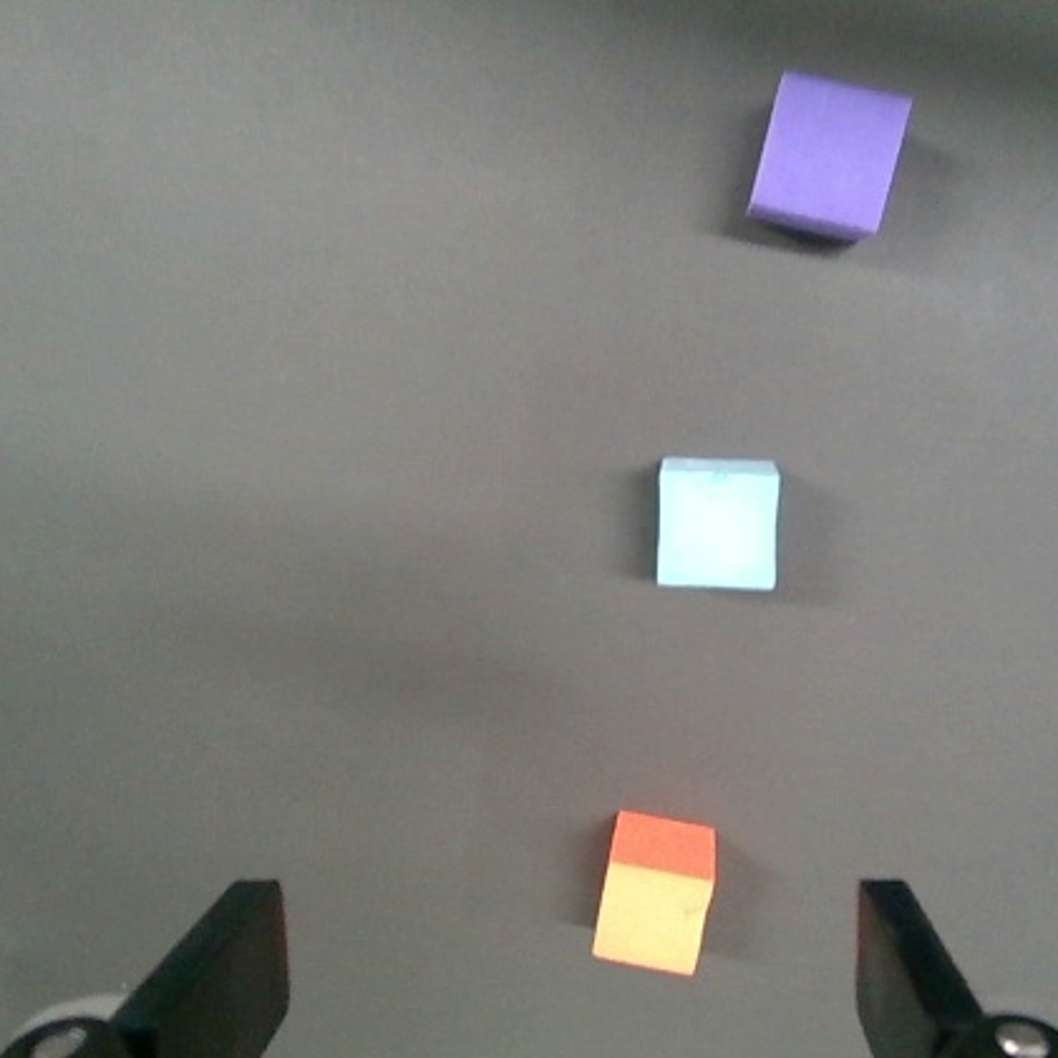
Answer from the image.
Which way must the blue block at (714, 522) move to be centred horizontally in the photo, right or left?
A) right B) left
B
Up or down in the image: which way must the blue block at (714, 522) move to reach the orange block at (653, 893)?
A) up B) down
B
Looking at this image, is the purple block at (827, 157) too wide for a gripper whose fingers open to 4 cm?
A) Yes B) No
A
